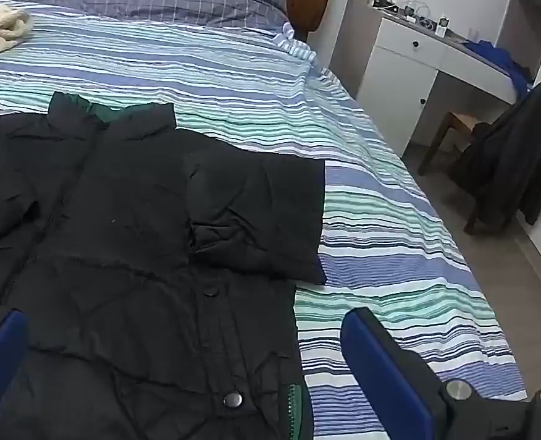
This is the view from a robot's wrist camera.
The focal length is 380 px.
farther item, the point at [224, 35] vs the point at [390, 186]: The point at [224, 35]
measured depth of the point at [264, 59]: 1.126 metres
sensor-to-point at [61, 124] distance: 0.500 metres
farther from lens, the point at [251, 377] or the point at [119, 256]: The point at [119, 256]
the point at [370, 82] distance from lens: 1.699 metres
